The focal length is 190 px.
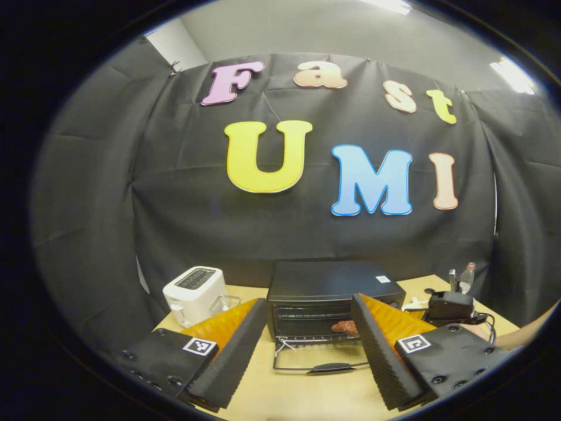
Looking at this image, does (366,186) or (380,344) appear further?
(366,186)

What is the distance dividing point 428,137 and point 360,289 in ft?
2.774

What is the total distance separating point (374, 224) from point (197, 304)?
2.313 feet

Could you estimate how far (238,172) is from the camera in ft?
2.307

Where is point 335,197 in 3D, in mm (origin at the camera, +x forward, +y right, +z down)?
(693, 208, -58)

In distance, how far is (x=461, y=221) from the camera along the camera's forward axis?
624 mm

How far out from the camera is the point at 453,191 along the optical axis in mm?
623

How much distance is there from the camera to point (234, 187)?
710 millimetres

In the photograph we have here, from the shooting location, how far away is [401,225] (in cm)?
67.1

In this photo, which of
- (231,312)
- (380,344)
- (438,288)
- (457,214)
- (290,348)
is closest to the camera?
(380,344)

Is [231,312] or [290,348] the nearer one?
[231,312]

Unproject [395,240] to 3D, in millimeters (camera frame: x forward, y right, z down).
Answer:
(680, 487, 144)

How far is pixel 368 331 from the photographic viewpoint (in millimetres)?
79

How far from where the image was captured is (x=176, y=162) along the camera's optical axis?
714mm

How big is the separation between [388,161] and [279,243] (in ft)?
1.945

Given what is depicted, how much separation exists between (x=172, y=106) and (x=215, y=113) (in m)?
0.303

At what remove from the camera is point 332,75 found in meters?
0.646

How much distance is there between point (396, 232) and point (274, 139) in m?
0.673

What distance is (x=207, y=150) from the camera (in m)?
0.705

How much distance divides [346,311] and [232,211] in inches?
22.79

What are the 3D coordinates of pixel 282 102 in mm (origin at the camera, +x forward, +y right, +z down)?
(677, -8, -523)

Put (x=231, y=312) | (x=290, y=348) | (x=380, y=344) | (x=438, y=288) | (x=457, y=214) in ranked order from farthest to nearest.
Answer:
(x=457, y=214) → (x=438, y=288) → (x=290, y=348) → (x=231, y=312) → (x=380, y=344)

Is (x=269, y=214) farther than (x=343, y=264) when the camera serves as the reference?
Yes
